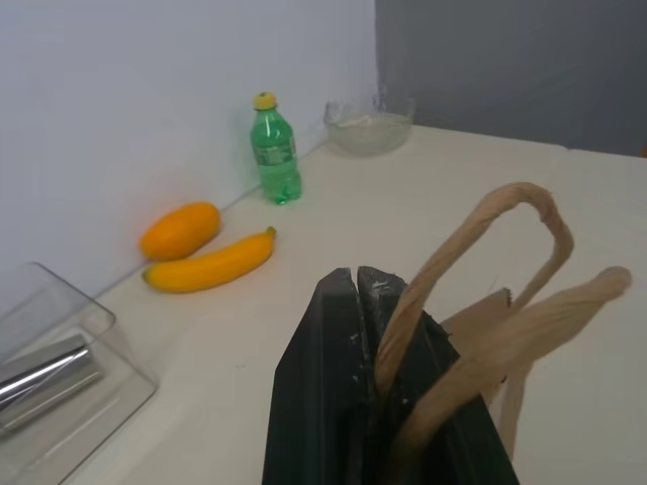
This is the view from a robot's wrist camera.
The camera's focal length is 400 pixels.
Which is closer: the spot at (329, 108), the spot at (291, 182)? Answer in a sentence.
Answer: Comparing how far the spot at (329, 108) and the spot at (291, 182) are from the camera, the nearer is the spot at (291, 182).
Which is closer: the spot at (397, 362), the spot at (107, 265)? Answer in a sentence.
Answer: Comparing how far the spot at (397, 362) and the spot at (107, 265) are from the camera, the nearer is the spot at (397, 362).
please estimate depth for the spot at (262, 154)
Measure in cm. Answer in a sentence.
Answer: The spot at (262, 154) is at a depth of 56.1 centimetres.
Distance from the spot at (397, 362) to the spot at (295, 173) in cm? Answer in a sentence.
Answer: The real-world distance between the spot at (295, 173) and the spot at (397, 362) is approximately 55.3 centimetres.
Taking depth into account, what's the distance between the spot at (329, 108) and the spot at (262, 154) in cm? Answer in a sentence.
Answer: The actual distance between the spot at (329, 108) and the spot at (262, 154) is close to 24.1 centimetres.
